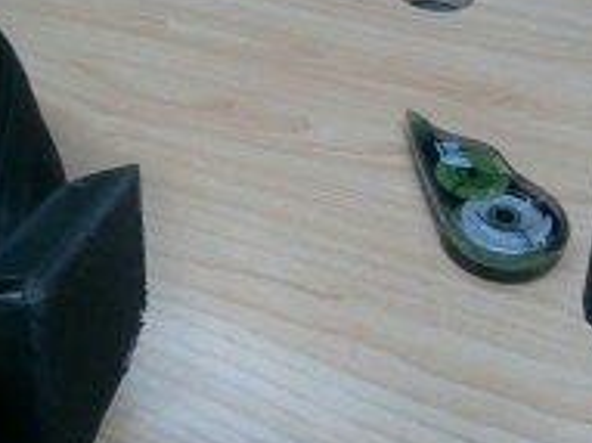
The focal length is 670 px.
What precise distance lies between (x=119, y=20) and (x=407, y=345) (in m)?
0.27

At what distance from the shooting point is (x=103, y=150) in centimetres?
30.9

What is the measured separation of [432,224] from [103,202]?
21.0 centimetres

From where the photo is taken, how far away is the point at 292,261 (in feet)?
0.86

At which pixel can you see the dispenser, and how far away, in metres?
(488, 202), 0.270 metres

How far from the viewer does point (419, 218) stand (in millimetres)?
282

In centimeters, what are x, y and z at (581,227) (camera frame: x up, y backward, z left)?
(-0.2, -28.0, -11.9)

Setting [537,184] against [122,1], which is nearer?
[537,184]

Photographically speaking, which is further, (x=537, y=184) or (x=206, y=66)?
(x=206, y=66)

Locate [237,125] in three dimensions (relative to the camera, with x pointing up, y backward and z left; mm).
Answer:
(47, -323, 28)

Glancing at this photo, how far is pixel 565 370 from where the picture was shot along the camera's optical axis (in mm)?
232

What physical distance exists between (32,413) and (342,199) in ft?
0.74

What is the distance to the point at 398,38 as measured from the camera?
1.267 ft

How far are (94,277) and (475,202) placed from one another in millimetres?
213

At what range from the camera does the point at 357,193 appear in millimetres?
292

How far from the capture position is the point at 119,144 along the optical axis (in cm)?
31.2

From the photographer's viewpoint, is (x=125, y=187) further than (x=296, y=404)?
No

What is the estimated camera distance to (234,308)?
247mm
